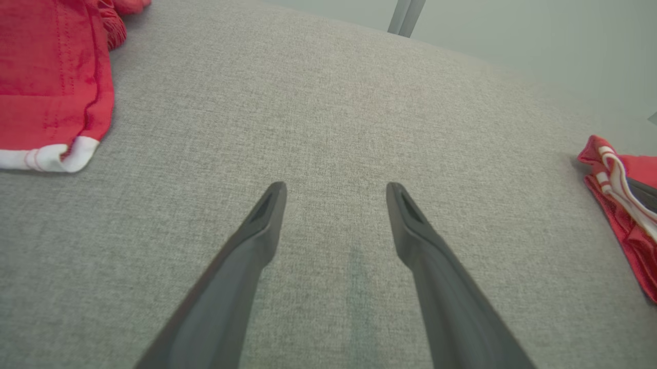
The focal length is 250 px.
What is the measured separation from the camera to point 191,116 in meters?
0.163

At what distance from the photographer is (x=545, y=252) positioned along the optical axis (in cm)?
15.7

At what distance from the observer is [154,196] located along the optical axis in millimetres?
128

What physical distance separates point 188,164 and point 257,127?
0.163ft

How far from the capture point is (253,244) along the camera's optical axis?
0.247ft

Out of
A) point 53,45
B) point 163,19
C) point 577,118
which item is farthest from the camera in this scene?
point 577,118

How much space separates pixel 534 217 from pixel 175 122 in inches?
9.91

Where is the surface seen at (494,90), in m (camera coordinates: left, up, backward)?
(-0.194, 0.100, -0.286)

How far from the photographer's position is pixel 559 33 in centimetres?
64.7

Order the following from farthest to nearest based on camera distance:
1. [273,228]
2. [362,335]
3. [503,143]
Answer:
[503,143]
[362,335]
[273,228]

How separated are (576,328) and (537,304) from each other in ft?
0.092

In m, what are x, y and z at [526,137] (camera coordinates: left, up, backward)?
(-0.189, 0.037, -0.232)

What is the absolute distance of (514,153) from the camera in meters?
0.210

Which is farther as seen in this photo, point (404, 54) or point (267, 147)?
point (404, 54)

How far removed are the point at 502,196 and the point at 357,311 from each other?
0.136m

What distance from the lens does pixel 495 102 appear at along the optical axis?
0.265 m

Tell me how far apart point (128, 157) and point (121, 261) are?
0.059 meters

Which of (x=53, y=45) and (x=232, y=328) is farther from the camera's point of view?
(x=53, y=45)

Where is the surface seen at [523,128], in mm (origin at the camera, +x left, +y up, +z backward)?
(-195, 48, -243)

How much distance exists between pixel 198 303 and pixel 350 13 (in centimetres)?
72.9

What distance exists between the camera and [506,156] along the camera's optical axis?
206 millimetres

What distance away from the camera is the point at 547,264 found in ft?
0.501

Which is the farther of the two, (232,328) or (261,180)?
(261,180)
